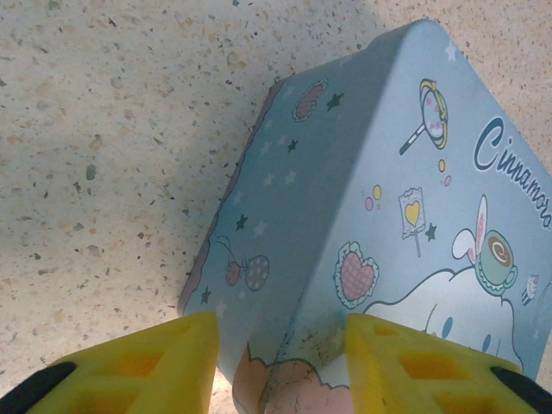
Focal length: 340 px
Q: Work out how far the tin at pixel (345, 172) is from the camera's viewpoint. Report lengths in cm. Reply in plain English.
A: The depth of the tin at pixel (345, 172) is 9.1 cm.
Q: Distance of point (385, 30) from the lens in cm? Reply in plain English.
A: The estimated depth of point (385, 30) from the camera is 19.2 cm.
Q: Is the camera closer to point (95, 139) than to point (264, 53)? (yes/no)
A: yes
